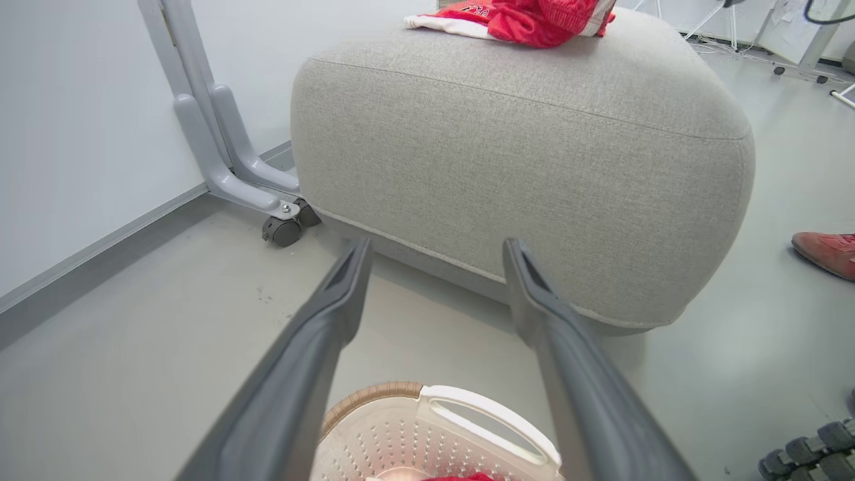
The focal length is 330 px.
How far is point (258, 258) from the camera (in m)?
0.566
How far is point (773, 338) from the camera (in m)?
0.496
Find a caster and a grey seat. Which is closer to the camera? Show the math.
Caster: pixel (280, 231), depth ≈ 57.4 cm
Grey seat: pixel (571, 147), depth ≈ 30.0 cm
Compare the depths: 30.0 < 57.4
Answer: grey seat
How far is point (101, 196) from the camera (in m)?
0.462
